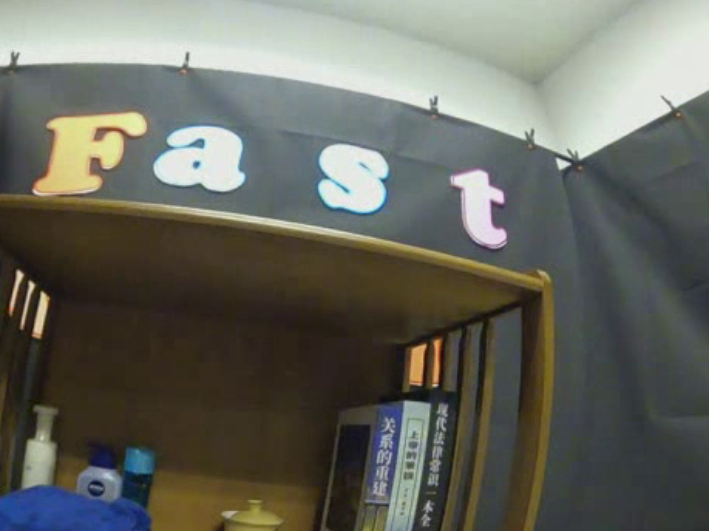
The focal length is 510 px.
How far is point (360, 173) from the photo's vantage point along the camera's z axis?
4.418 feet

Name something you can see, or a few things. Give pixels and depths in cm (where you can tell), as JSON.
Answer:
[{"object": "white pump bottle", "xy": [40, 446]}, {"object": "small lidded cup", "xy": [252, 528], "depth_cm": 60.0}, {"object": "hutch roof", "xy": [230, 260]}]

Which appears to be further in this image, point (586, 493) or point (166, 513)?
point (586, 493)

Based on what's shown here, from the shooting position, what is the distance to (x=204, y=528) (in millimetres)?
637

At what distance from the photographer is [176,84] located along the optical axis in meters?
1.321

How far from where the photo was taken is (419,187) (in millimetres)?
1402

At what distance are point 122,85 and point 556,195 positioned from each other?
1.359m

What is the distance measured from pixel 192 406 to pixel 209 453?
8.6 cm

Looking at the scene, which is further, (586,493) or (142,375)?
(586,493)

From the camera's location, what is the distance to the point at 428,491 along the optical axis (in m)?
0.578

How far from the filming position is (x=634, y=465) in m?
1.279

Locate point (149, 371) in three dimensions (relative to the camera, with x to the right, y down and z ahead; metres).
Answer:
(-0.307, 0.177, 0.697)

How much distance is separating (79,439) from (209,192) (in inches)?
30.47

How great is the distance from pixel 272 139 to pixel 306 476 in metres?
0.985

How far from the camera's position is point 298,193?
1.282m

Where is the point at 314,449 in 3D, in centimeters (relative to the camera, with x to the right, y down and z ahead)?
(-5.5, 32.5, 73.5)

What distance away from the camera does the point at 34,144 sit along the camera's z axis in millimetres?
1128
